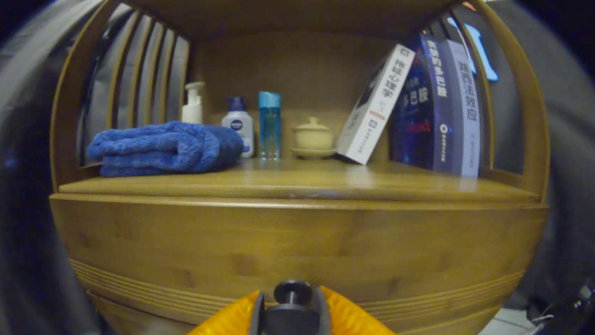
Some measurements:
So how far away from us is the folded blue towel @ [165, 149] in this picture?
About 206mm

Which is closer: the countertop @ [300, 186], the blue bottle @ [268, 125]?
The countertop

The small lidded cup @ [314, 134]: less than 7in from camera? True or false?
False

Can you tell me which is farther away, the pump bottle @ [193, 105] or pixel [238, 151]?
The pump bottle @ [193, 105]

